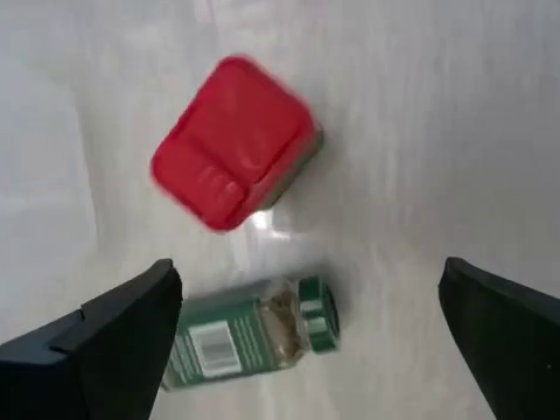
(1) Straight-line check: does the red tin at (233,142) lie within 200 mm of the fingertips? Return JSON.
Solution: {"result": true}
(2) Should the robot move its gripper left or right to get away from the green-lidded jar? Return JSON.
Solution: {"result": "right"}
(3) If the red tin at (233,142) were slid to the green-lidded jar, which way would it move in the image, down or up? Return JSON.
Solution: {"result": "down"}
